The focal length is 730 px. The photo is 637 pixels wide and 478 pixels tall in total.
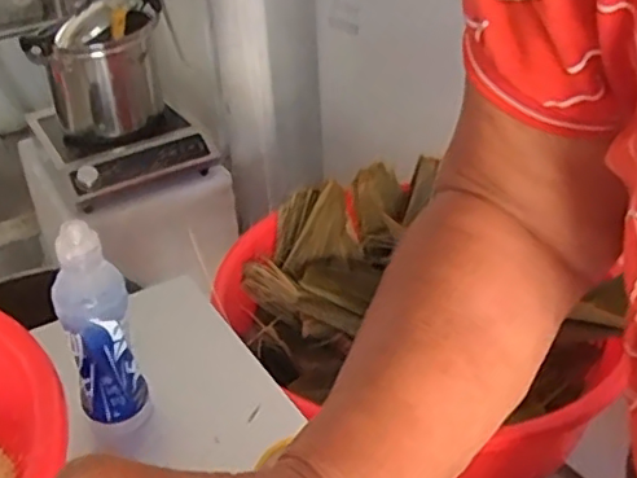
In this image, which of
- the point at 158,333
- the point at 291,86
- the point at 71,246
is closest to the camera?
the point at 71,246

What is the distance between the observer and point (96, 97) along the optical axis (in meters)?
1.403

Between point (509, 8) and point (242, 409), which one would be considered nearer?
point (509, 8)

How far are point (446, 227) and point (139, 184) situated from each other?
1131 millimetres

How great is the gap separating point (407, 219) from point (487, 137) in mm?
850

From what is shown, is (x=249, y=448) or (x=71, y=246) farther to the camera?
(x=249, y=448)

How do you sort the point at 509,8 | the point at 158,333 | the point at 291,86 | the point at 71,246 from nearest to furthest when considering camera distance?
the point at 509,8 < the point at 71,246 < the point at 158,333 < the point at 291,86

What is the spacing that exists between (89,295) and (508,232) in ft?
1.424

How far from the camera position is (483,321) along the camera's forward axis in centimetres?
28.7

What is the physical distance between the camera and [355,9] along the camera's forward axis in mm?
1366

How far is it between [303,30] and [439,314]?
1510 mm

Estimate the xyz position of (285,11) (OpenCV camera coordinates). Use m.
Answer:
(-0.074, -0.499, 1.581)

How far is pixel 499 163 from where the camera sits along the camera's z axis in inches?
12.12

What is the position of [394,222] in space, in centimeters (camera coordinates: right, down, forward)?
(11.3, -2.7, 115.4)

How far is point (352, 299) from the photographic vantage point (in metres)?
1.051

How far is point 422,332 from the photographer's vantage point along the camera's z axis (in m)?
0.277

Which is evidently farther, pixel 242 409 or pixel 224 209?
pixel 224 209

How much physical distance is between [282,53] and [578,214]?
136.6cm

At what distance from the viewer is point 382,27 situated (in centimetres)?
136.2

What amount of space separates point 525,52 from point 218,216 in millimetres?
1249

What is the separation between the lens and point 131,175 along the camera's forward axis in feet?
4.474

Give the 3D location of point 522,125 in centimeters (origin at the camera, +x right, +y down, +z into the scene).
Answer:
(7.8, -4.4, 29.5)

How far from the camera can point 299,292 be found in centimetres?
104.6
